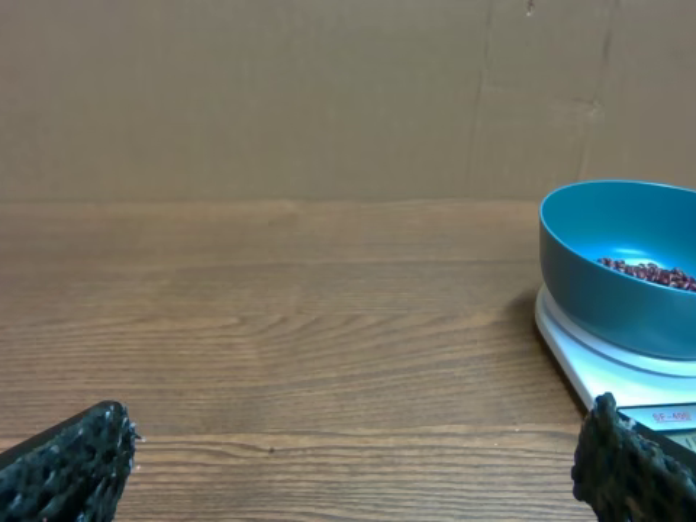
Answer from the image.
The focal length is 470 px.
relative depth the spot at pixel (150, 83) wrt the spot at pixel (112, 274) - 93 millimetres
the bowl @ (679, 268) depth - 365 millimetres
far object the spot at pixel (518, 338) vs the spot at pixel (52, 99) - the spot at pixel (52, 99)
